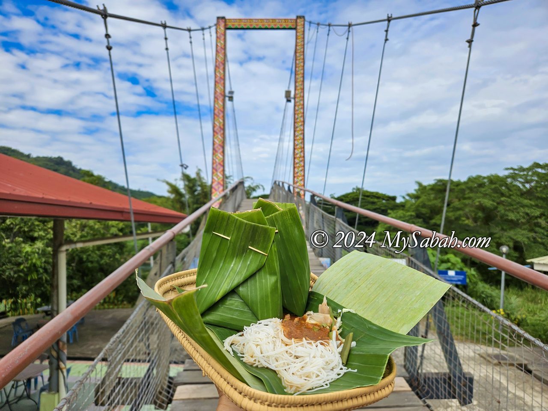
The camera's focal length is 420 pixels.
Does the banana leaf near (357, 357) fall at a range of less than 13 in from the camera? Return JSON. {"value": false}
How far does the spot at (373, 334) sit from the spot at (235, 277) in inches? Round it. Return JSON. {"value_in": 8}
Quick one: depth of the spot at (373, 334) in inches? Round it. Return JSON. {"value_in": 22}
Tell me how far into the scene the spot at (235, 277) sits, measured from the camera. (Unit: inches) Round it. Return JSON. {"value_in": 23}
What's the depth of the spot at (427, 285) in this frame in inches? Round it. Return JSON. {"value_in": 22}
